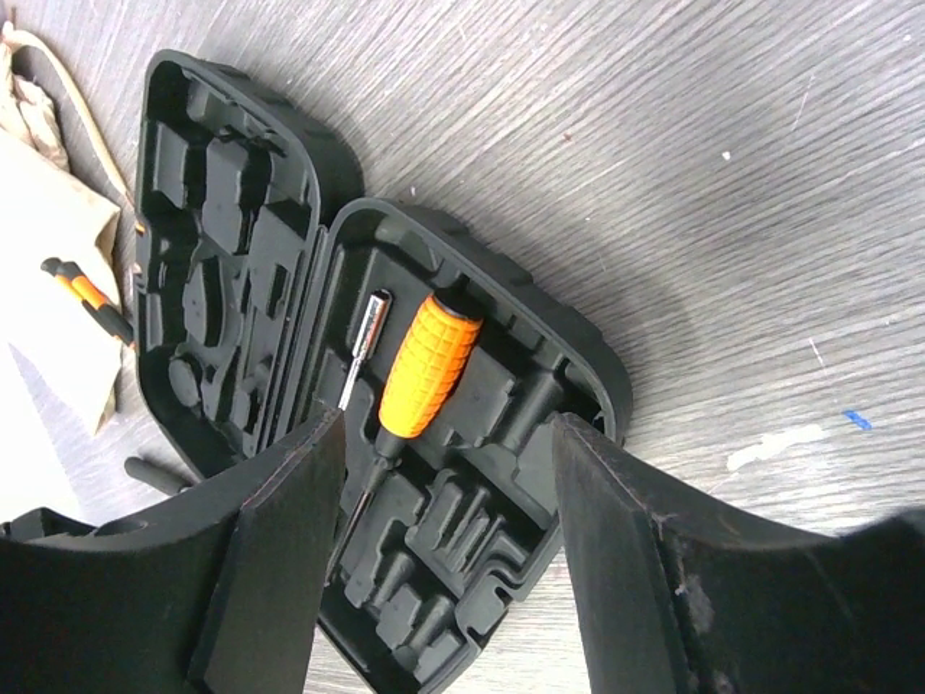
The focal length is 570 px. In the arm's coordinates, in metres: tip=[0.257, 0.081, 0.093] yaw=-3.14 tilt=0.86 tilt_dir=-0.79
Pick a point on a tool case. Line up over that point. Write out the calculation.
Tool case: pixel (265, 246)
Where the gripper would land: (590, 348)
Error right in the picture ≈ -0.158 m
Error up in the picture ≈ 0.028 m
Picture right, in the arm's axes = (cos(yaw), sin(yaw)) = (cos(-3.14), sin(-3.14)) = (-1.000, -0.002)
Picture up, in the arm's axes = (-sin(yaw), cos(yaw)) = (0.002, -1.000)
Move = error right * picture right + error up * picture up = -0.158 * (-1.000, -0.002) + 0.028 * (0.002, -1.000) = (0.158, -0.028) m
New position = tip + move = (0.257, 0.081) + (0.158, -0.028) = (0.415, 0.053) m
Distance to move = sqrt(0.158^2 + (-0.028)^2) = 0.160 m
Lined up before the move (within 0.02 m)? 0.160 >= 0.02, so no
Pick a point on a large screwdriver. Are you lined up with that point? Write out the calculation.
Large screwdriver: pixel (438, 343)
Where the gripper would land: (590, 348)
Error right in the picture ≈ -0.049 m
Error up in the picture ≈ 0.000 m
Picture right, in the arm's axes = (cos(yaw), sin(yaw)) = (cos(-3.14), sin(-3.14)) = (-1.000, -0.002)
Picture up, in the arm's axes = (-sin(yaw), cos(yaw)) = (0.002, -1.000)
Move = error right * picture right + error up * picture up = -0.049 * (-1.000, -0.002) + 0.000 * (0.002, -1.000) = (0.049, 0.000) m
New position = tip + move = (0.257, 0.081) + (0.049, 0.000) = (0.306, 0.081) m
Distance to move = sqrt(0.049^2 + 0.000^2) = 0.049 m
Lined up (within 0.02 m)? 0.049 >= 0.02, so no
